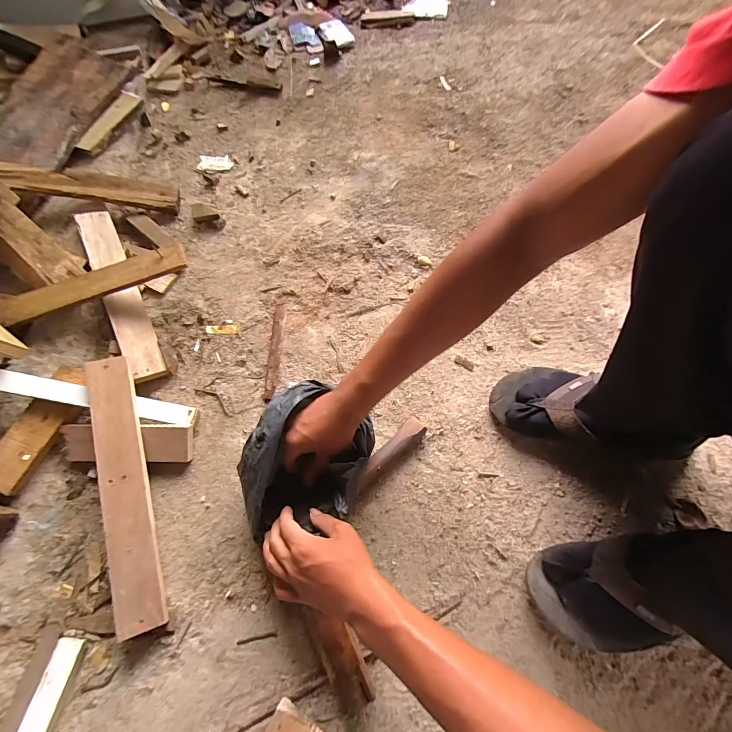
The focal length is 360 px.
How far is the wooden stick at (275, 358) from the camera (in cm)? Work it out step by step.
Edge pixels: (280, 302), (269, 400)
Physical size ≈ 16.0 cm
Size in pixels = √((280 − 269)² + (400 − 302)²) = 99 px
Distance = focal length × physical size / size in pixels = 360 × 16.0 / 99 = 58.2 cm
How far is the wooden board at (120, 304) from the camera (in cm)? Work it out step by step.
Edge pixels: (90, 211), (151, 380)
Physical size ≈ 30.1 cm
Size in pixels = √((151 − 90)² + (380 − 211)²) = 180 px
Distance = focal length × physical size / size in pixels = 360 × 30.1 / 180 = 60.2 cm
